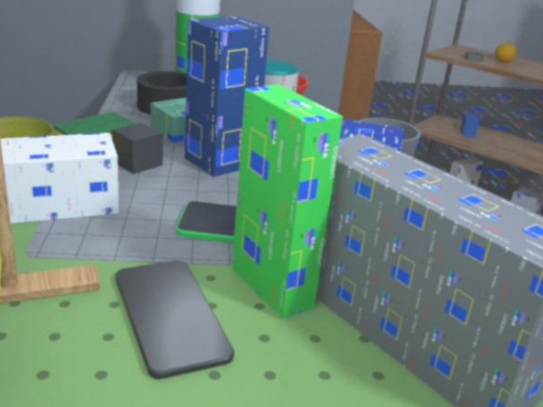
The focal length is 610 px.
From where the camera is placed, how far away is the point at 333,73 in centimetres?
129.3

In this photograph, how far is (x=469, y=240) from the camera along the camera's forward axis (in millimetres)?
434

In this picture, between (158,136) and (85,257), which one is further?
(158,136)

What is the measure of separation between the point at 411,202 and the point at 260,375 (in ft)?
0.599

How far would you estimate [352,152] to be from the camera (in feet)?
1.769

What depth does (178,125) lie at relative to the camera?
0.894 meters

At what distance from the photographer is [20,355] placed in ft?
1.587

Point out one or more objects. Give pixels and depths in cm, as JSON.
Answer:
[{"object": "box", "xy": [451, 278], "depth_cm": 45.5}, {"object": "phone", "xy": [172, 320], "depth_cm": 52.8}, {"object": "cube", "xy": [138, 147], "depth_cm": 78.2}]

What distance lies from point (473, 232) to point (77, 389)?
12.39 inches

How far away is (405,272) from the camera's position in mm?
489

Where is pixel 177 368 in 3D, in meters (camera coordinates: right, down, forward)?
(-0.074, 0.131, 0.478)

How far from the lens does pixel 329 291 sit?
570 mm

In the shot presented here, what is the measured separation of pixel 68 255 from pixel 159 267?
0.099m

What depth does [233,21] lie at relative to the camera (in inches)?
30.47

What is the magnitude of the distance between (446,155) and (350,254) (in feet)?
7.468

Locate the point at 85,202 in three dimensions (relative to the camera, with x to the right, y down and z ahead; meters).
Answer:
(-0.211, -0.001, 0.677)

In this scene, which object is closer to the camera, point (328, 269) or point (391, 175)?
point (391, 175)

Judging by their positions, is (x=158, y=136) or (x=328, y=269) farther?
(x=158, y=136)
